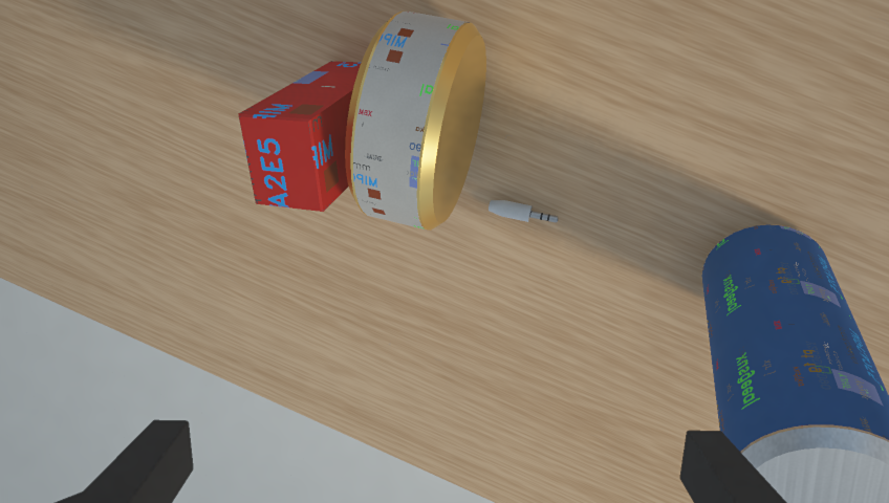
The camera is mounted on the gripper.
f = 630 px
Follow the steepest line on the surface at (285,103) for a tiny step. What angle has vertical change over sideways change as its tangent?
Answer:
90°
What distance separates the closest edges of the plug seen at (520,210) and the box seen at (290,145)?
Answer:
57 millimeters
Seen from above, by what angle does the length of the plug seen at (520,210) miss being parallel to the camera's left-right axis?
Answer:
5°
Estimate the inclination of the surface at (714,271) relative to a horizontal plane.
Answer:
90°
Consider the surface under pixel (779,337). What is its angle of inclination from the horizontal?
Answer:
90°
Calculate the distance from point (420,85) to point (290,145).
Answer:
55 millimeters
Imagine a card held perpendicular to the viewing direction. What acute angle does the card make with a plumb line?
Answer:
56°
